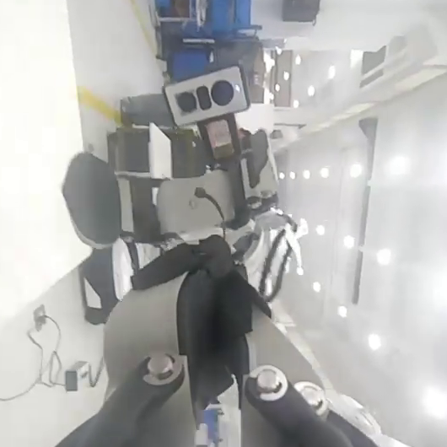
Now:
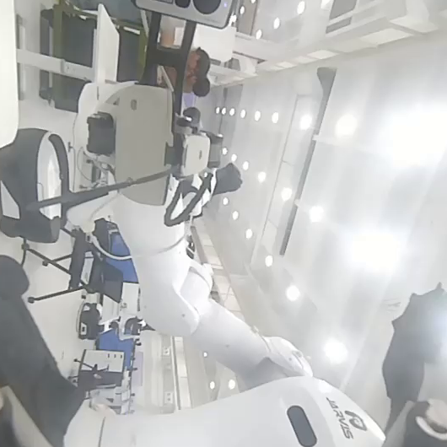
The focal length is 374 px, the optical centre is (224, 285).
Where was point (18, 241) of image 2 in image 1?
[101, 327]
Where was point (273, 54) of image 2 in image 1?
[312, 117]
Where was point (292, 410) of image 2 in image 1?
out of view
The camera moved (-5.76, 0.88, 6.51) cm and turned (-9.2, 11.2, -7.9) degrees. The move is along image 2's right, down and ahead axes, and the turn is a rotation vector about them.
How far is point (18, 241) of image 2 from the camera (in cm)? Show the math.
Same point in image 1: (101, 327)
Lens distortion: small
Without the rotation = (101, 327) rotated by (9.2, -11.2, 7.9) degrees = (13, 244)
Shift in x = 13 - 18 = -5 px, too small to triangulate
Depth by eye: about 271.9 cm
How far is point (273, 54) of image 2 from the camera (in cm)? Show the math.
Same point in image 1: (312, 117)
Lens distortion: small
Without the rotation = (312, 117) rotated by (9.2, -11.2, 7.9) degrees = (269, 56)
Shift in x = 269 - 273 = -4 px, too small to triangulate
Depth by eye: about 645.3 cm
